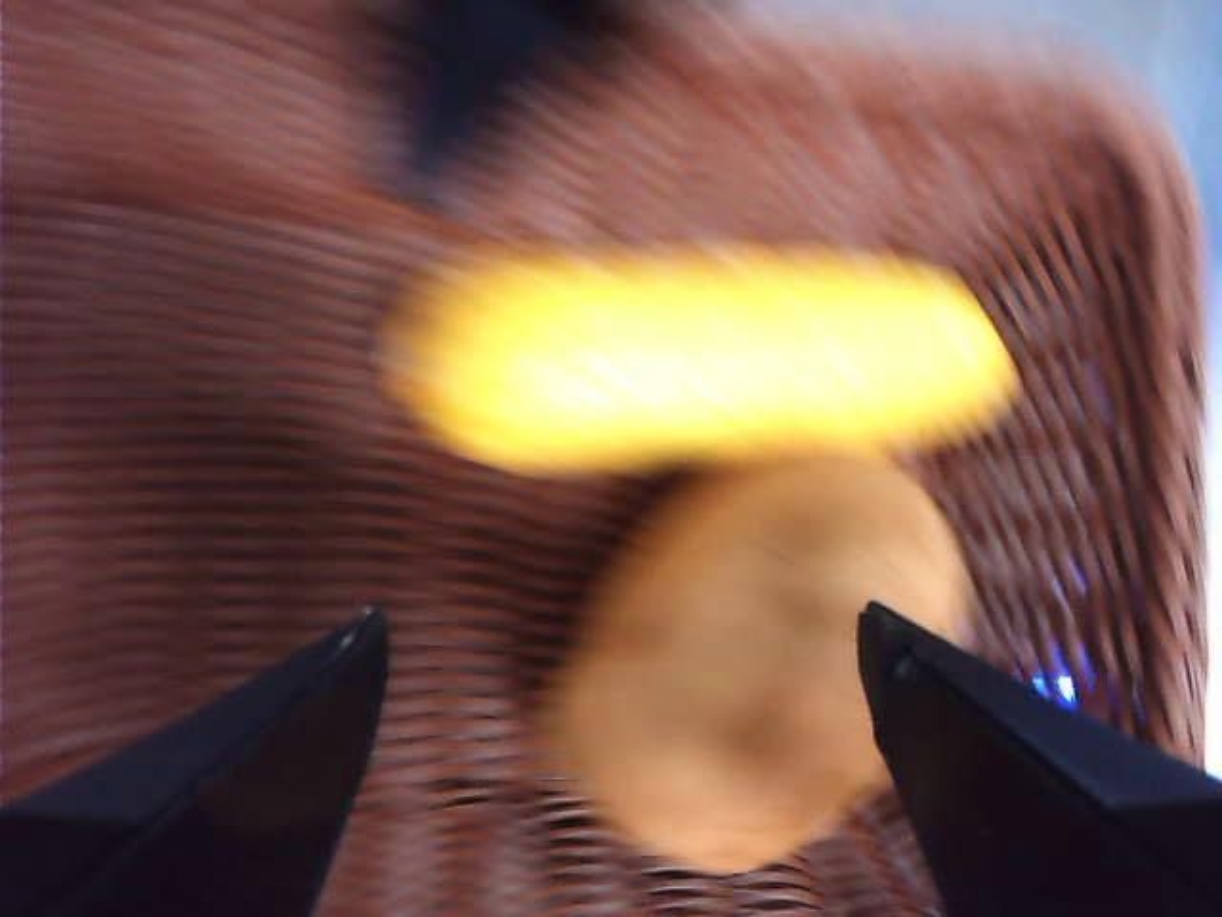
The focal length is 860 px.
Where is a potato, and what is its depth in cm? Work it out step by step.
Position in the image: (755, 660)
Edge pixels: (648, 853), (872, 457)
Size in the image = sqrt((872 - 648)**2 + (853 - 457)**2) = 455 px
Physical size ~ 9.6 cm
Distance from the camera = focal length * physical size / size in the image = 860 * 9.6 / 455 = 18.1 cm
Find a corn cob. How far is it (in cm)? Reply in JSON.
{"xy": [695, 362], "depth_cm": 16.9}
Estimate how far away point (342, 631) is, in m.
0.118
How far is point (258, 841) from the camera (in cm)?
8.7
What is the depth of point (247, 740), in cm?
9.0
